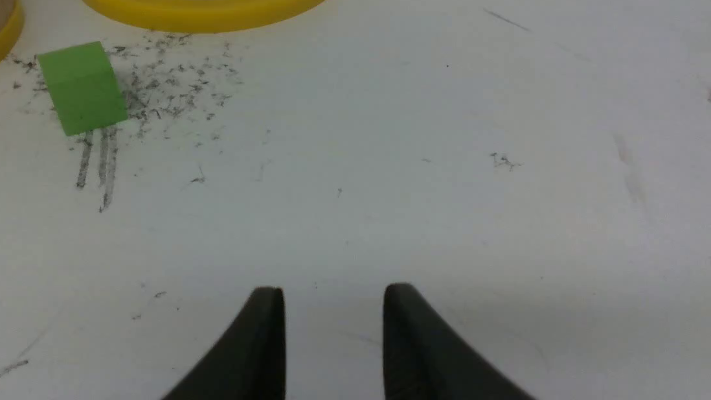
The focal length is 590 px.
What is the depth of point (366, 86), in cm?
35.5
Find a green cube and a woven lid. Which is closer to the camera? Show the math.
Green cube: pixel (83, 87), depth ≈ 30.8 cm
Woven lid: pixel (206, 13), depth ≈ 38.9 cm
Depths: 30.8 < 38.9
Answer: green cube
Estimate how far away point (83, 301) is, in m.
0.248
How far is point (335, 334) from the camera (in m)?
0.235
